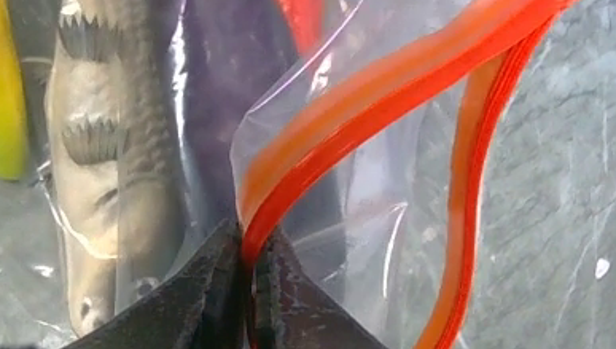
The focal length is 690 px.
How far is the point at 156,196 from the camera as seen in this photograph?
0.741ft

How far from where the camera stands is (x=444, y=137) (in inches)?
12.27

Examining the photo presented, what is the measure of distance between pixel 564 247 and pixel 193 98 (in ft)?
0.706

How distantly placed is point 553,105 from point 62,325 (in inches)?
9.52

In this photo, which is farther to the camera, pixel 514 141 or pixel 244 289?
pixel 514 141

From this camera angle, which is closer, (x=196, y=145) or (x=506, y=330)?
(x=196, y=145)

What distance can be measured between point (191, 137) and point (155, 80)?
2.2 centimetres

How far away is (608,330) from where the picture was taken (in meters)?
0.367

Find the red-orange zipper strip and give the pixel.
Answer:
(417, 53)

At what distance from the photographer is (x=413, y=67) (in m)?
0.136

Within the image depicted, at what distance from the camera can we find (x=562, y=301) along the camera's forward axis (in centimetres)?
35.2

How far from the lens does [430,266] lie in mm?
317

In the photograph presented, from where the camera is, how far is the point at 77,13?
22.3 cm

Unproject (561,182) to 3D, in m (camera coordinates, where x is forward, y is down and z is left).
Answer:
(0.343, 0.004, -0.124)

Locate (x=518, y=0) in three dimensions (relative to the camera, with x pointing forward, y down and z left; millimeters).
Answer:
(134, -34, -41)

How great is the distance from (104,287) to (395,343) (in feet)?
0.454

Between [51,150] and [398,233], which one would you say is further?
[398,233]

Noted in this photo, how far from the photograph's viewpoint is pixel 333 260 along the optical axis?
0.976 feet
